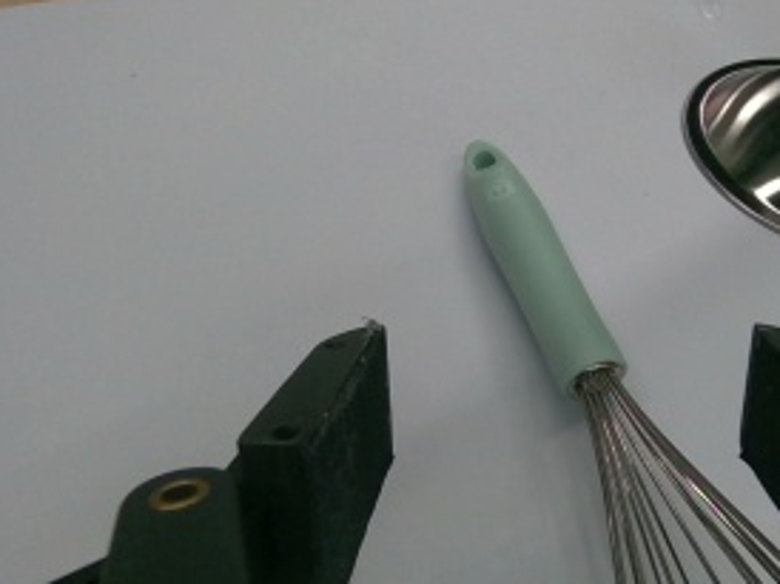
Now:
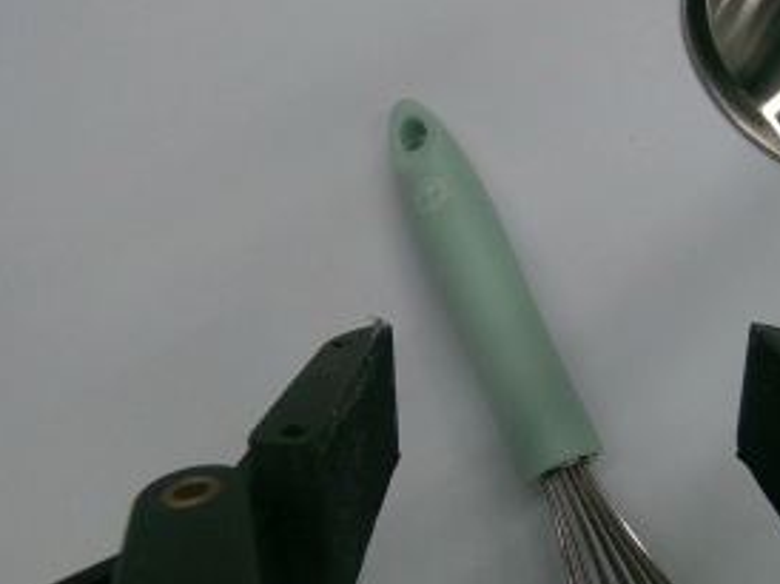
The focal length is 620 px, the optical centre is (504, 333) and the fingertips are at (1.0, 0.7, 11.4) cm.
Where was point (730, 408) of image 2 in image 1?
[733, 411]
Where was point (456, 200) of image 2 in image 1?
[519, 198]
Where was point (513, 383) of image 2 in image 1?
[554, 310]
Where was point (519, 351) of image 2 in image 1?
[561, 291]
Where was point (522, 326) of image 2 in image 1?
[565, 277]
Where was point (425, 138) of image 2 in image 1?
[494, 163]
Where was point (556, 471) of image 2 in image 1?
[590, 375]
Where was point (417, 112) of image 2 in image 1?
[488, 148]
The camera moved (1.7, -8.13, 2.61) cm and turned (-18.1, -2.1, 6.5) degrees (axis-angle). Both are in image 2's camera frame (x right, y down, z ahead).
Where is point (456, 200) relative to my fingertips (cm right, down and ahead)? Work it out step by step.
In image 1: (519, 198)
Lens distortion: small
Without the rotation = (519, 198) rotated by (18.1, 2.1, -6.5) degrees = (516, -33)
Disparity in y = -33 - 200 = -233 px
Pixels from centre = -33 - 333 = -366 px
Depth = (focal length · move down - pixels from centre · move ahead) / disparity = (620 · (-8.13) - (-366) · 2.61) / (-233) = (-5040.6 - (-955.26)) / (-233) = -4085.34 / (-233) = 17.5 cm
Right of the camera = (x - centre x) · depth / focal length = (456 - 504) · 17.5 / 620 = -1.4 cm
Down from the camera = (y - centre y) · depth / focal length = (200 - 333) · 17.5 / 620 = -3.8 cm
From the fingertips = (right, down, depth) - fingertips = (-1.4, -3.8, 17.5) - (1.0, 0.7, 11.4) = (-2.4, -4.5, 6.1) cm
Between the fingers? no
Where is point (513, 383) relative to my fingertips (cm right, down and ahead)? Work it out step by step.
In image 1: (554, 310)
Lens distortion: small
Without the rotation = (554, 310) rotated by (18.1, 2.1, -6.5) degrees = (566, 97)
Disparity in y = 97 - 383 = -286 px
Pixels from centre = 97 - 333 = -236 px
Depth = (focal length · move down - pixels from centre · move ahead) / disparity = (620 · (-8.13) - (-236) · 2.61) / (-286) = (-5040.6 - (-615.96)) / (-286) = -4424.64 / (-286) = 15.5 cm
Right of the camera = (x - centre x) · depth / focal length = (513 - 504) · 15.5 / 620 = 0.2 cm
Down from the camera = (y - centre y) · depth / focal length = (383 - 333) · 15.5 / 620 = 1.2 cm
From the fingertips = (right, down, depth) - fingertips = (0.2, 1.2, 15.5) - (1.0, 0.7, 11.4) = (-0.8, 0.5, 4.1) cm
Between the fingers? no
